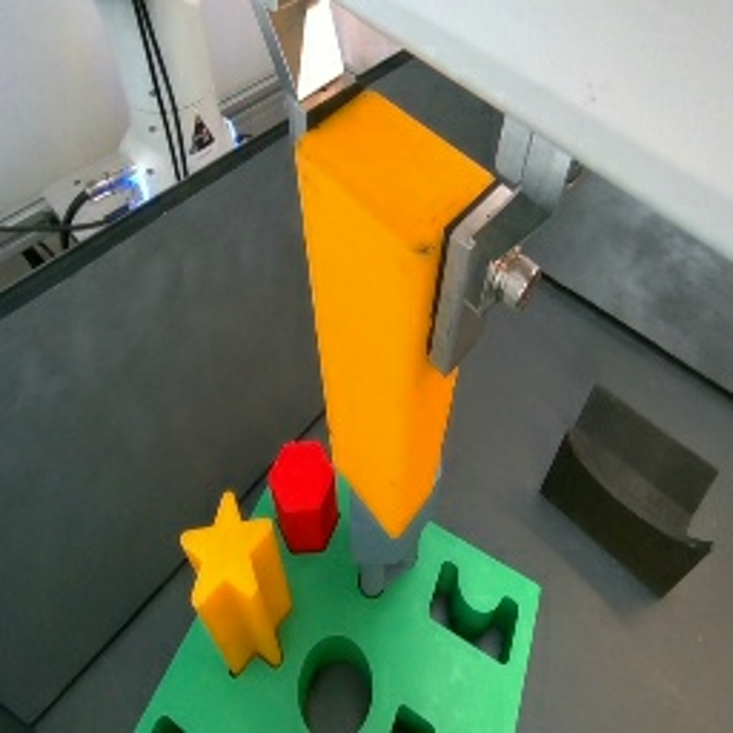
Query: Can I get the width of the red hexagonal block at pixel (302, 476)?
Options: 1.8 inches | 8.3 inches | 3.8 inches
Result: 1.8 inches
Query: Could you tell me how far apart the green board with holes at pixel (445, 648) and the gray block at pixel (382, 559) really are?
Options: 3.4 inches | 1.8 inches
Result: 3.4 inches
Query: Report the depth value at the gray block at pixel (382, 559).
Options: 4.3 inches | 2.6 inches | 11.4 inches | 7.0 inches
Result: 11.4 inches
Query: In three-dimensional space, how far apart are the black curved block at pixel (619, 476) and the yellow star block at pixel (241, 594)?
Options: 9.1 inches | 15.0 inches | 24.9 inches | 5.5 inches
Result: 15.0 inches
